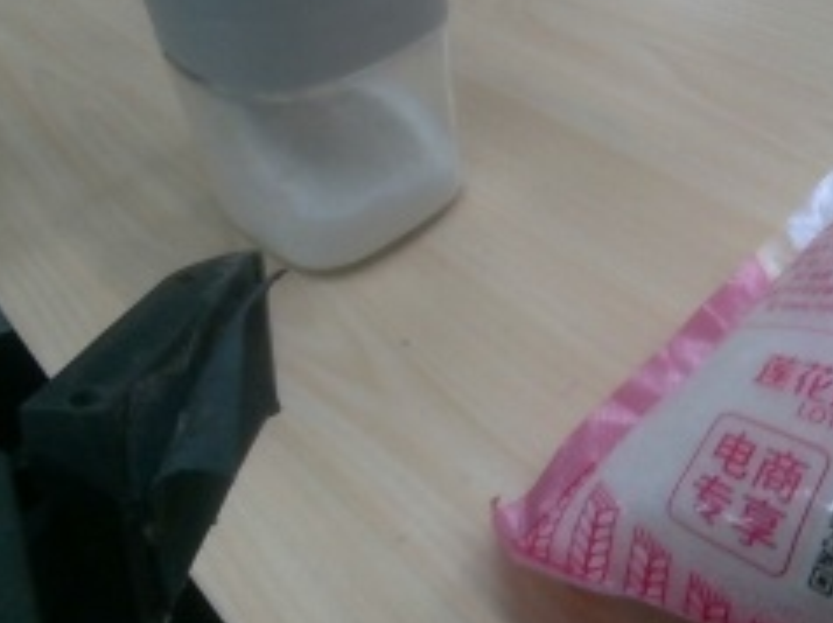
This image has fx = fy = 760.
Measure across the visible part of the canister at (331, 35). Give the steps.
Physical span ~ 7.5 cm
Edge pixels: (162, 51), (441, 26)
Span in the image = sqrt((441 - 162)**2 + (51 - 26)**2) = 280 px
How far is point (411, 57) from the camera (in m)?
0.21
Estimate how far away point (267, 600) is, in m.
0.17
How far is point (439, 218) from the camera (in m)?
0.26
